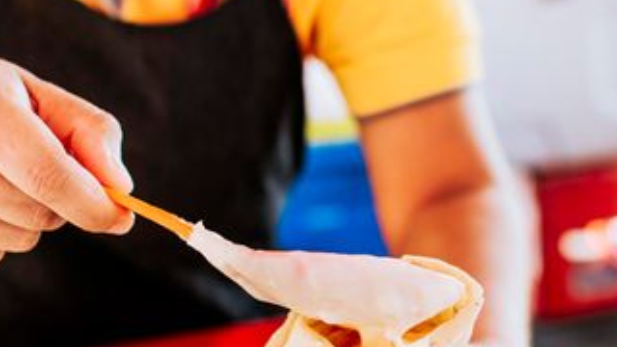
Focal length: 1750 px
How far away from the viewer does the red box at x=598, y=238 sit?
9.8 feet
